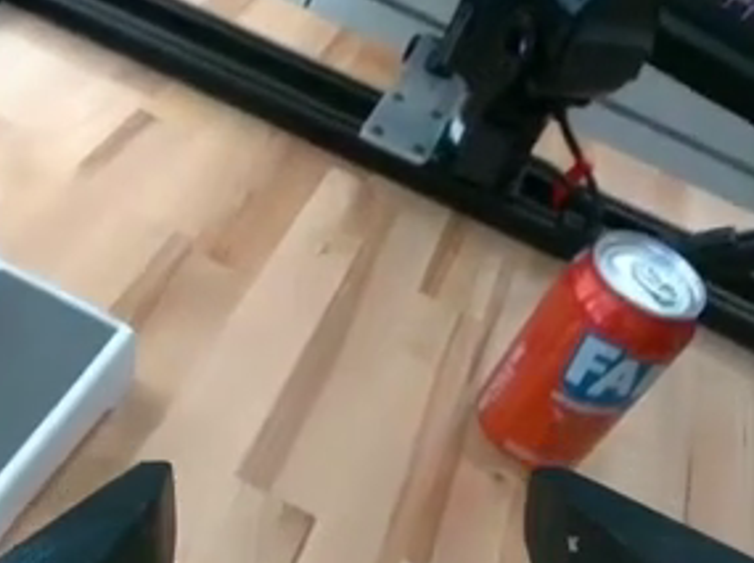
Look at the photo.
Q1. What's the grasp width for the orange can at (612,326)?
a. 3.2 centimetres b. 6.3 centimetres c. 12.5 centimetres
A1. b. 6.3 centimetres

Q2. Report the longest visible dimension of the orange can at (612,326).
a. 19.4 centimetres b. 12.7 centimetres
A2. b. 12.7 centimetres

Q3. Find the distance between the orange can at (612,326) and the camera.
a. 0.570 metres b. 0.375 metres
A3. b. 0.375 metres

